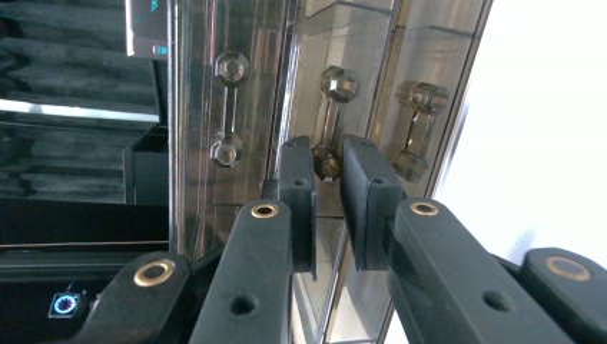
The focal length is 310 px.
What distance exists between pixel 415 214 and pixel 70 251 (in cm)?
131.9

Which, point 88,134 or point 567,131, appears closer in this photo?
point 567,131

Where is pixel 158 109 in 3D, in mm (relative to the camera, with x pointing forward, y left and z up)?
(1592, 748, 322)

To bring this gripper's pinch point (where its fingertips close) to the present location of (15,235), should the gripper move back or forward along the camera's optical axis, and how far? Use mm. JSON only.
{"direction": "forward", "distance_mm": 885}

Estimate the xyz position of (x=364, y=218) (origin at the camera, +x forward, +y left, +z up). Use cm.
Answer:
(8.2, -1.6, -1.2)

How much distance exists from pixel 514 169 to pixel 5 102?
217.0 centimetres

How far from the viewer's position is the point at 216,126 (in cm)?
10.2

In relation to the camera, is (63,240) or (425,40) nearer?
(425,40)

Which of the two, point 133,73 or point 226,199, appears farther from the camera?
point 133,73

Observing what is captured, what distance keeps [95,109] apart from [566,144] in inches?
78.02

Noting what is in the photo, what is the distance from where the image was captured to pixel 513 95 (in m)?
0.10

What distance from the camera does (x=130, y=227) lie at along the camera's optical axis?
1.10 metres

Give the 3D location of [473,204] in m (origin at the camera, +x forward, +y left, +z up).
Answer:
(0.110, -0.060, -0.011)

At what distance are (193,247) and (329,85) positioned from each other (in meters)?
0.07

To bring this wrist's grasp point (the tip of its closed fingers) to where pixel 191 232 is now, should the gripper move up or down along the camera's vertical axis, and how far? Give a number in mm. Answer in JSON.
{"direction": "down", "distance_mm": 19}

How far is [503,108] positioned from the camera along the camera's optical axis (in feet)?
0.33

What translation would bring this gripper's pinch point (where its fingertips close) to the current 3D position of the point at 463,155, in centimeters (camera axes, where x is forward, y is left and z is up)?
(0.5, -5.0, 0.8)

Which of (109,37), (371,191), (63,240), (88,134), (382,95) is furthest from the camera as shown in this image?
(88,134)

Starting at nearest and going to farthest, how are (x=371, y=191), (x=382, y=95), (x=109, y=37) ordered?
(x=371, y=191) → (x=382, y=95) → (x=109, y=37)

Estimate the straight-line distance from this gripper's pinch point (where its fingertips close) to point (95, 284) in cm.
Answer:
124.0

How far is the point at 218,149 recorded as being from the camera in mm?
97

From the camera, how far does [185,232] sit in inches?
4.22

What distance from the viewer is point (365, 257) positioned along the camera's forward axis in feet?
0.28

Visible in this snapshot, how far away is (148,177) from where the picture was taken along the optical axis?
4.289ft

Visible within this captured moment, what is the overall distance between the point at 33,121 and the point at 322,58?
82.00 inches

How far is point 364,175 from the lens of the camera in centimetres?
8.2

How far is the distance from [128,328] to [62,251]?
130.5 centimetres
